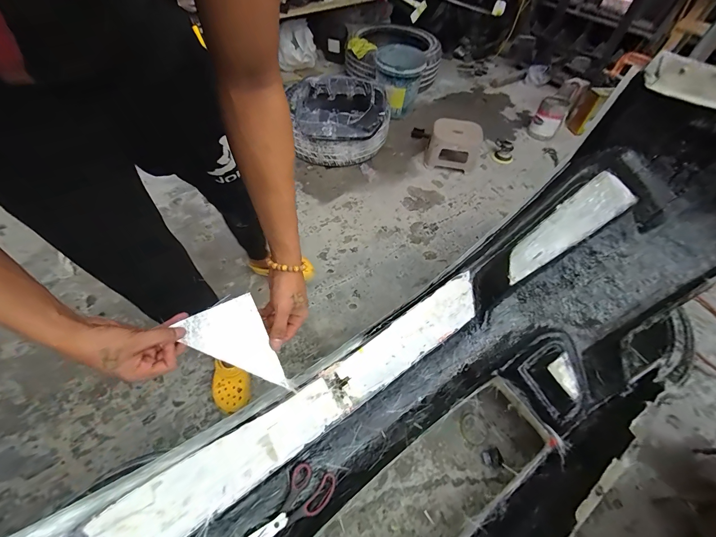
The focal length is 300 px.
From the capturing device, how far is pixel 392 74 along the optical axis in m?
1.705

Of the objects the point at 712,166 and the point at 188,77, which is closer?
the point at 188,77

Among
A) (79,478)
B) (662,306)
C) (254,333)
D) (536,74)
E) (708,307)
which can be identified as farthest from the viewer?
(536,74)

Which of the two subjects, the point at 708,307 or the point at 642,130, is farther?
the point at 708,307

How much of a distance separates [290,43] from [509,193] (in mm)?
1981

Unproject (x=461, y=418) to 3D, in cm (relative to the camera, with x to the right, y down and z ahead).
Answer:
(32.0, 46.3, 93.9)

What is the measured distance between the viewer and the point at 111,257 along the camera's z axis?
1.791 feet

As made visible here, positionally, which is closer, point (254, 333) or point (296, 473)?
point (254, 333)

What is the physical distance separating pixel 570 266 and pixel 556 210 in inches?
6.09

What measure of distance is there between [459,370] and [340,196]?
1.014m

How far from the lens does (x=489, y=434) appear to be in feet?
3.050

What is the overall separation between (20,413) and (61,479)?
26.8cm

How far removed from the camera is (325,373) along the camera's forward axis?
68.3cm

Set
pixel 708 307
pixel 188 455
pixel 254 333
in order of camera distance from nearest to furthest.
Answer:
pixel 254 333 < pixel 188 455 < pixel 708 307

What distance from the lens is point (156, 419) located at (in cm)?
90.2

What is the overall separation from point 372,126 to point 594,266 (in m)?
1.127

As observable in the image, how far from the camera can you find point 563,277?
80.9 centimetres

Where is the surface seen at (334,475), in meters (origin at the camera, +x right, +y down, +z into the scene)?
(-0.049, 0.430, 0.628)

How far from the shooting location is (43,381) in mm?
945

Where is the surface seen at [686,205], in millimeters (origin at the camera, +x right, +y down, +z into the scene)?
(756, -145, 699)

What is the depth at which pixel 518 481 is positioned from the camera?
65.3 centimetres

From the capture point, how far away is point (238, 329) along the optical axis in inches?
18.10

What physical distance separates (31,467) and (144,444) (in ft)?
0.916
